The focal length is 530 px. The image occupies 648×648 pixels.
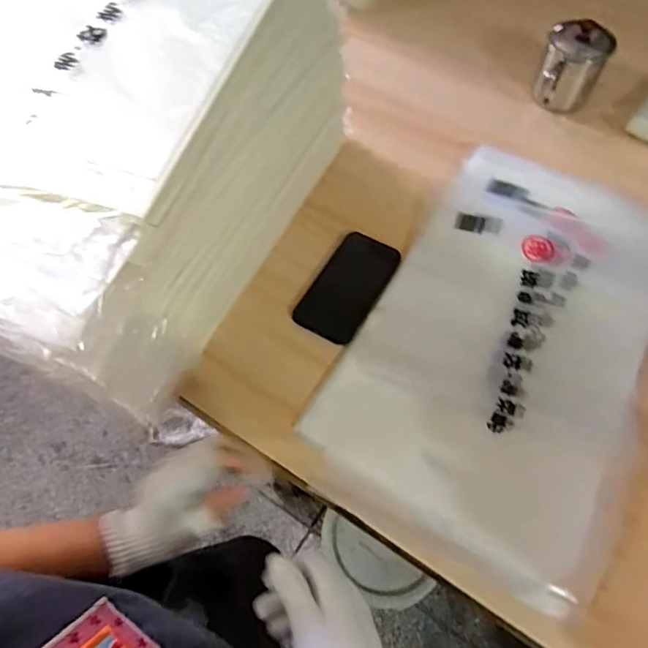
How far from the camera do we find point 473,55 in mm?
844

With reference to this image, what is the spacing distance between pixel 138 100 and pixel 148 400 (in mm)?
270

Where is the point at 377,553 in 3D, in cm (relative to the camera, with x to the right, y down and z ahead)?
(10.8, 46.5, 107.4)

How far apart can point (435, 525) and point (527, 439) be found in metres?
0.129

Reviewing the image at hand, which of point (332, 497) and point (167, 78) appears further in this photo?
point (332, 497)

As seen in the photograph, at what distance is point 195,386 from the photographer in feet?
1.950

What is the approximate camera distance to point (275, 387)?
0.592 m

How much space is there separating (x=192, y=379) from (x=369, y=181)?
352 mm

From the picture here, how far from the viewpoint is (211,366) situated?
60.1 cm

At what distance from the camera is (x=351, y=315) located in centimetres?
63.1

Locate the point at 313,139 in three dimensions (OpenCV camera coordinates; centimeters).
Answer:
(-1.3, -22.1, 63.4)

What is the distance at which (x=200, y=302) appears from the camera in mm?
538

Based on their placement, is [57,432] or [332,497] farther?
[57,432]

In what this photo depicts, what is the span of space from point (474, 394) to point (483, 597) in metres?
0.194

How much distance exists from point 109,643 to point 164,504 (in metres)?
0.180

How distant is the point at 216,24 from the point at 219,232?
0.586 feet

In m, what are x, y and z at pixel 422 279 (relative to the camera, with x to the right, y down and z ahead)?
(0.120, -0.054, 0.646)

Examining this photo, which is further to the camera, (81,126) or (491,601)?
(491,601)

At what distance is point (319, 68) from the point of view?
568 mm

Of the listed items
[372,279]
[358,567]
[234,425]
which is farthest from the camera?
[358,567]

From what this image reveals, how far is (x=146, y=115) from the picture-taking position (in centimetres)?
39.1

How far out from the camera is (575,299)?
0.622 m

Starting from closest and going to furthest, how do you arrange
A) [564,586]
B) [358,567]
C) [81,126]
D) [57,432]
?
[81,126] < [564,586] < [358,567] < [57,432]
